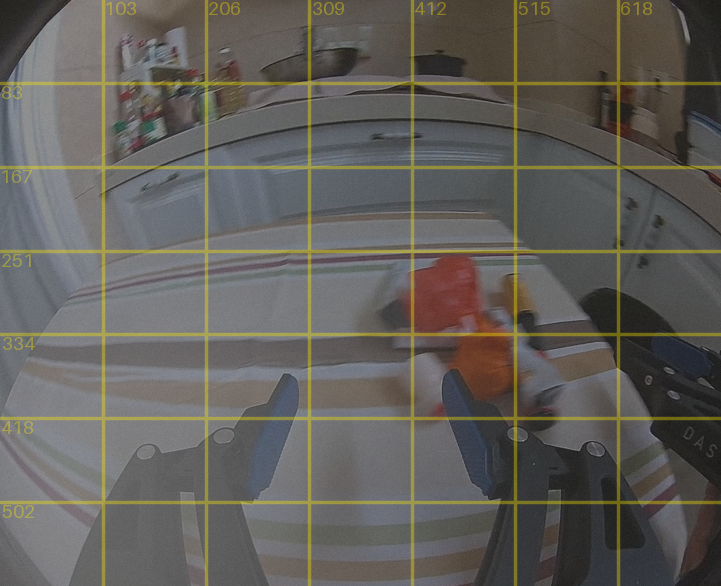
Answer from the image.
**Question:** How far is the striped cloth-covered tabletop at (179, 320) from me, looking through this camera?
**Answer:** The striped cloth-covered tabletop at (179, 320) sits about 25.1 centimeters away.

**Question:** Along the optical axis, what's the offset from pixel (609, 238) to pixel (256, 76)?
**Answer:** Pixel (256, 76) is 26.2 centimeters farther back.

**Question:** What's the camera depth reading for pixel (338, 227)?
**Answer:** About 37.8 centimeters from the camera.

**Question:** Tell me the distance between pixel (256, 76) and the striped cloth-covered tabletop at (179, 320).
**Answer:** 89.9 centimeters or so.

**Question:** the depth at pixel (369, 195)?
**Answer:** 69.0 centimeters or so.

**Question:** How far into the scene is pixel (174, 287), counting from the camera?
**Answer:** 30.0 centimeters from the camera.

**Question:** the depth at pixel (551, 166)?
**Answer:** 59.6 centimeters.

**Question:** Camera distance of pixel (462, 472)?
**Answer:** About 13.0 centimeters from the camera.

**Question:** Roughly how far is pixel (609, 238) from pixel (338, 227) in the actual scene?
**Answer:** Around 58.4 centimeters.

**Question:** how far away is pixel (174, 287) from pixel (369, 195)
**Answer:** ~52.1 centimeters

